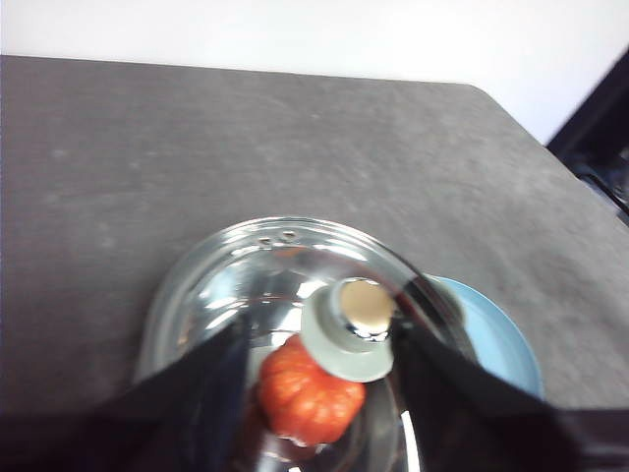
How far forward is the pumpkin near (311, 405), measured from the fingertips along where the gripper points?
13.1 cm more.

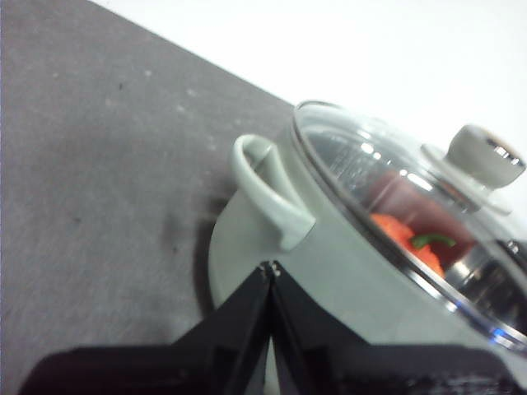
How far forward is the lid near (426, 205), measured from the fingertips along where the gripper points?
18.7 cm more.

